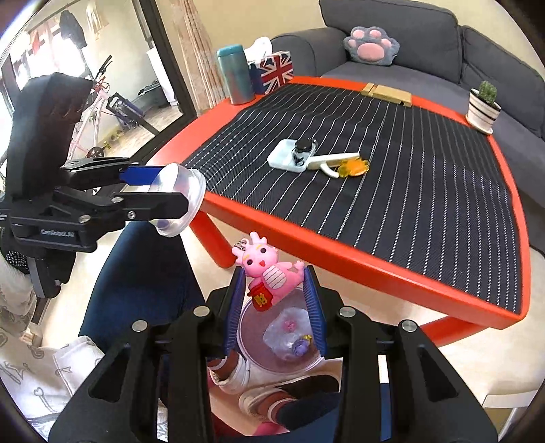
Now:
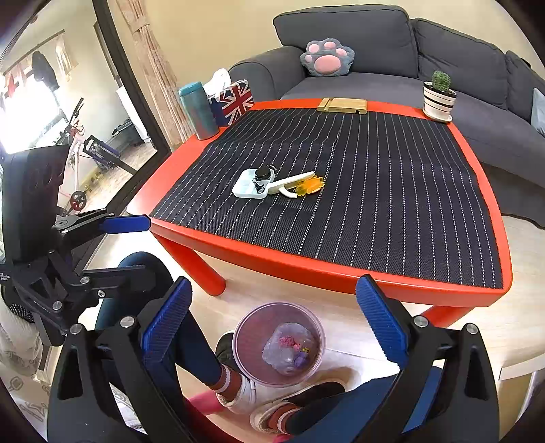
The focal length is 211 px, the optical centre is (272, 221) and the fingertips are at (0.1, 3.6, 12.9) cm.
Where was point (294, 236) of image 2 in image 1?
[333, 219]
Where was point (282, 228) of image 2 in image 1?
[320, 208]
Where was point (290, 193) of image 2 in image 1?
[332, 171]
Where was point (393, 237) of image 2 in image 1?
[433, 240]
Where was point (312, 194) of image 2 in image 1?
[355, 177]
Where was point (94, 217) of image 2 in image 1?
[112, 163]
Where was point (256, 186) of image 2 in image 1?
[294, 159]
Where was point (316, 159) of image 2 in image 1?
[361, 142]
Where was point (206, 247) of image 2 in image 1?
[230, 216]
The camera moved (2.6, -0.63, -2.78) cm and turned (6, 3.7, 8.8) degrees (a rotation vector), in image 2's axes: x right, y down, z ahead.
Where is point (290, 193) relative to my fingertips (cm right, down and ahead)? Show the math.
Same point in image 1: (332, 171)
Lens distortion: too large to triangulate
Depth by eye ≈ 29.5 cm
Right of the camera = (x - centre x) · depth / focal length = (290 - 272) · 29.5 / 211 = 2.5 cm
Down from the camera = (y - centre y) · depth / focal length = (193 - 221) · 29.5 / 211 = -3.9 cm
Offset = (right, down, depth) - fingertips = (2.5, -3.9, 29.5) - (0.1, 3.6, 12.9) = (2.4, -7.5, 16.6) cm
Would the fingertips close on that exact spot? no
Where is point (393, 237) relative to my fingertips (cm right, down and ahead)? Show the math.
Same point in image 1: (433, 240)
Lens distortion: too large to triangulate
Depth by eye ≈ 21.9 cm
Right of the camera ≈ 14.4 cm
Down from the camera ≈ 2.0 cm
Offset = (right, down, depth) - fingertips = (14.4, 2.0, 21.9) - (0.1, 3.6, 12.9) = (14.3, -1.6, 9.0) cm
Would the fingertips close on that exact spot? no
